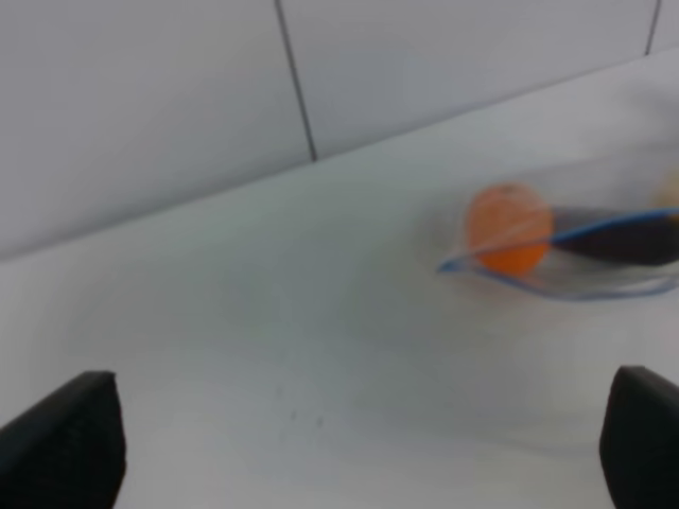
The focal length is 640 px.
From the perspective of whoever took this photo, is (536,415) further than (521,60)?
No

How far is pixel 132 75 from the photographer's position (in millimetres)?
621

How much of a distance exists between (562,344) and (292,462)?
8.73 inches

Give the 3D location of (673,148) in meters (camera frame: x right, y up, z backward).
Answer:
(0.309, 0.094, -0.603)

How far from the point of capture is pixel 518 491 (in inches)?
16.80

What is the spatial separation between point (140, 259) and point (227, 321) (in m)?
0.148

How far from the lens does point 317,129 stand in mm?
706

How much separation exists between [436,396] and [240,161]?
0.360 m

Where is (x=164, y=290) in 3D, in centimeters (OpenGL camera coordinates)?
(-17.0, -3.9, -63.2)

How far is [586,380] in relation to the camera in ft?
1.537

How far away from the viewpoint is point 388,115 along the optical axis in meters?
0.709

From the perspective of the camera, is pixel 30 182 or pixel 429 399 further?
pixel 30 182

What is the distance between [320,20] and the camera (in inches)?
24.24

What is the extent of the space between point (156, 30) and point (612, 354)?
0.472 metres

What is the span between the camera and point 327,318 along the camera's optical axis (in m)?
0.560

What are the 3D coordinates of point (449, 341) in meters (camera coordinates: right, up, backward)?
(0.088, -0.073, -0.517)

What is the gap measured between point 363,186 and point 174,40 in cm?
23.0

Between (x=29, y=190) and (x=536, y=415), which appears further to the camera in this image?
(x=29, y=190)

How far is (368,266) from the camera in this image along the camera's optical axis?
1.941 feet

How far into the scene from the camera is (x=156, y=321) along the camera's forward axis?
60.6 centimetres

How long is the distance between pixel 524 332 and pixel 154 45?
1.363 feet
